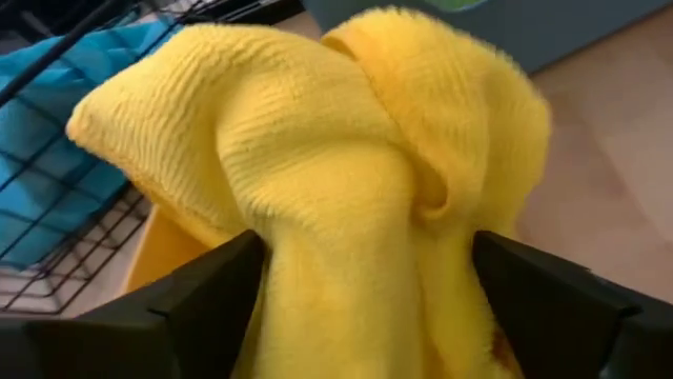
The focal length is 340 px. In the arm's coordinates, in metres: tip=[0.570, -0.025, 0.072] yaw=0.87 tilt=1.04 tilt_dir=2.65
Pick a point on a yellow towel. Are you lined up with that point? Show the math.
Yellow towel: at (358, 275)
Spot straight below the gripper: (370, 252)
Error right in the image ≈ 0.003 m
Error up in the image ≈ -0.019 m
Image right, in the arm's axes = (cos(yaw), sin(yaw)) = (cos(0.87), sin(0.87)) = (0.645, 0.764)
Image up, in the arm's axes = (-sin(yaw), cos(yaw)) = (-0.764, 0.645)
Move = error right × image right + error up × image up = 0.003 × (0.645, 0.764) + (-0.019) × (-0.764, 0.645) = (0.016, -0.010) m
Target = tip + move = (0.570, -0.025) + (0.016, -0.010) = (0.586, -0.035) m
Length of the move = √(0.016² + (-0.010)²) = 0.019 m
Lined up (within 0.02 m)? 0.019 < 0.02, so yes
